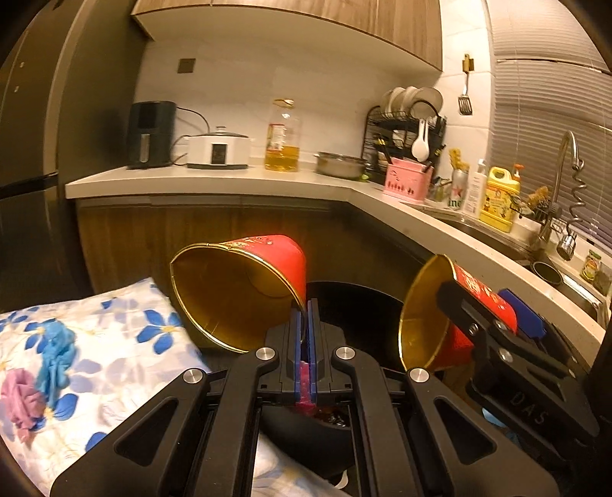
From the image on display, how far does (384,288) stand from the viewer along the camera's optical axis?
1.964 ft

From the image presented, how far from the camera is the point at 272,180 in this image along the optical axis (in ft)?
2.198

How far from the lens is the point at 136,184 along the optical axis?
547 millimetres

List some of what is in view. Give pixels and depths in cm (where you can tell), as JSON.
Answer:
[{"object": "blue wad", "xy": [57, 356]}, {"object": "purple wad", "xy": [23, 398]}, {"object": "black trash bin", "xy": [344, 306], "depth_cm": 34.2}, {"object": "red paper cup", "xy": [245, 283], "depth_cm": 17.1}, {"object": "kitchen counter", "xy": [383, 195]}, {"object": "floral-cloth table", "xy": [115, 344], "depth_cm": 23.4}]

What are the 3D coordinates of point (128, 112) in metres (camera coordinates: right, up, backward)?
(-0.891, 0.694, -0.793)

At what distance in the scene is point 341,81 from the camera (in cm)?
108.4

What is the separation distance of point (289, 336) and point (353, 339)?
0.290 m

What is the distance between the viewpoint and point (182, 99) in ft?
2.950

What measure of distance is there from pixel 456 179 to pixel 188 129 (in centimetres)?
127.2

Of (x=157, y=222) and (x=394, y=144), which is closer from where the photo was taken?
(x=157, y=222)

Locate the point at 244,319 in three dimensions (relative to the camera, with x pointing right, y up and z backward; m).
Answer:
(-0.041, -0.047, -0.152)

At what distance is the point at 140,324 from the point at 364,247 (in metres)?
0.612

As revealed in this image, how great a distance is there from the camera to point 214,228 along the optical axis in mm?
695

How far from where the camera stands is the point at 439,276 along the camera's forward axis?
0.148m

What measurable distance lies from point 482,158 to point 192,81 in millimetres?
1416

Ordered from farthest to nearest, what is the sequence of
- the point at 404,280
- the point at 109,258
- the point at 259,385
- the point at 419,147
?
the point at 419,147 → the point at 109,258 → the point at 404,280 → the point at 259,385

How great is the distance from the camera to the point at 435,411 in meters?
0.048

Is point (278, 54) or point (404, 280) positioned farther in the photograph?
point (278, 54)
